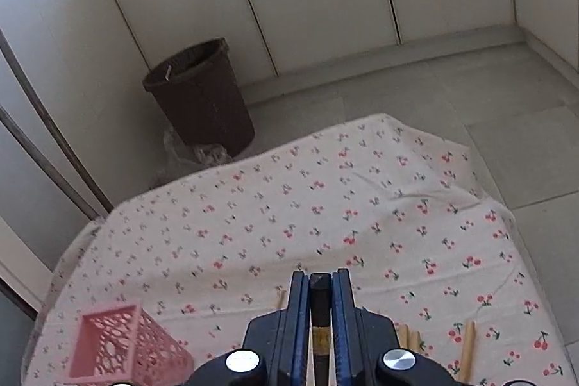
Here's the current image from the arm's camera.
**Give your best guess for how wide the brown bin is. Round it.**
about 22 cm

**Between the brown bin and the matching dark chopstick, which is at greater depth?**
the brown bin

